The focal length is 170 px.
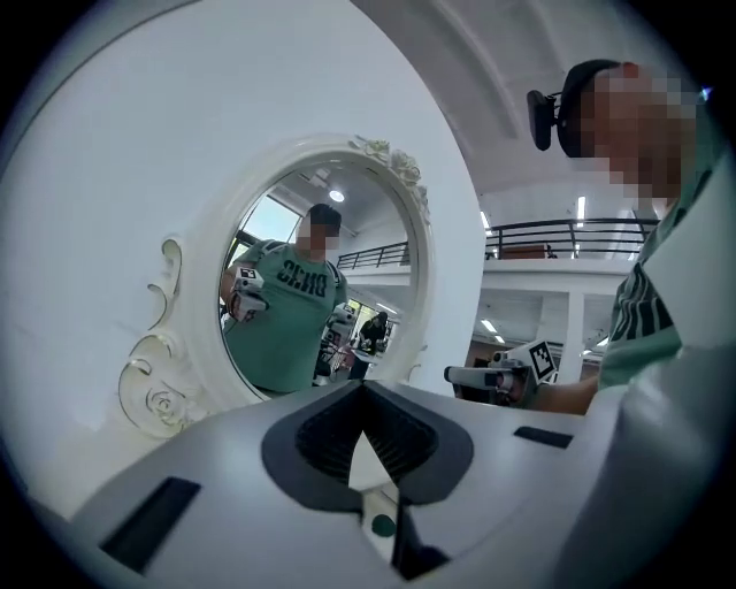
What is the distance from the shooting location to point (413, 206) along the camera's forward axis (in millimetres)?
424

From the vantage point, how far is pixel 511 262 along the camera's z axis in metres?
2.333

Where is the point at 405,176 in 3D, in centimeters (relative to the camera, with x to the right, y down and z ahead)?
(9.5, -29.2, 37.4)

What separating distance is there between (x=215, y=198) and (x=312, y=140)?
191 millimetres

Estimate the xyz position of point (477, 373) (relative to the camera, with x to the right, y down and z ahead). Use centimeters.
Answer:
(15.8, 11.2, 21.1)

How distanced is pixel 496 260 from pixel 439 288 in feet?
9.370

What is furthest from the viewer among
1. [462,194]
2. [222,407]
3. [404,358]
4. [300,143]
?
[462,194]

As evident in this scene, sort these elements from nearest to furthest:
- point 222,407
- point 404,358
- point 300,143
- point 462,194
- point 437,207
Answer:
point 222,407
point 300,143
point 404,358
point 437,207
point 462,194

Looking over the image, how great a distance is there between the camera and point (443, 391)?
724 mm

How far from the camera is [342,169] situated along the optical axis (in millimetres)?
311

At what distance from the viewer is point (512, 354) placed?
238 mm

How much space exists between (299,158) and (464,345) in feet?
3.268

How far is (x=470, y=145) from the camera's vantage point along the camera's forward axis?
2.790 metres

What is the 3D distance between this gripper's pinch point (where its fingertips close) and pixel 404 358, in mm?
359

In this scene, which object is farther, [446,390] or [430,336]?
[446,390]

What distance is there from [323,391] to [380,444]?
4.5 centimetres

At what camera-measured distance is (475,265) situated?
87.0 centimetres

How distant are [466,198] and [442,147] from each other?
30.1cm

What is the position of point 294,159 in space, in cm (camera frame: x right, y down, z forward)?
(-11.6, -21.8, 22.6)

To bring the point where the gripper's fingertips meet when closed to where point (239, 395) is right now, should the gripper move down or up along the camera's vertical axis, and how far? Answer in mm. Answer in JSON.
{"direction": "down", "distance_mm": 103}

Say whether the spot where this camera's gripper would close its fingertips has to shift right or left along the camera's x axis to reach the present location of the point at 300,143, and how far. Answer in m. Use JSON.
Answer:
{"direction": "left", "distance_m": 0.121}

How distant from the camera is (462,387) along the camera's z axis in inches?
8.87

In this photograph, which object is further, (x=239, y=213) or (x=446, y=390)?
(x=446, y=390)

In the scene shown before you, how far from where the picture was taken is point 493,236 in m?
2.887

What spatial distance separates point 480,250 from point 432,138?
0.690 metres

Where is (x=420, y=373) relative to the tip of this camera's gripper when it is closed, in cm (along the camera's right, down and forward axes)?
(17.2, 21.2, 43.3)

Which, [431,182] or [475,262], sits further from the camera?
[475,262]
